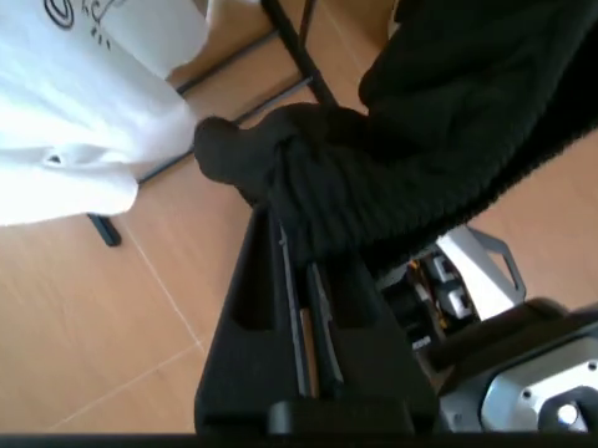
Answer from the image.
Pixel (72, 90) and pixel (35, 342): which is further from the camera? pixel (35, 342)
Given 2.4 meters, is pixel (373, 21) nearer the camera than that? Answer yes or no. Yes.
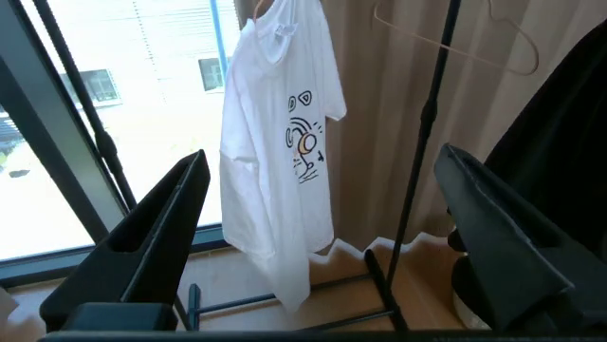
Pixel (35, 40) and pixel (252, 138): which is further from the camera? pixel (35, 40)
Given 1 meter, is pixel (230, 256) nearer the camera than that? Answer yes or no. No.
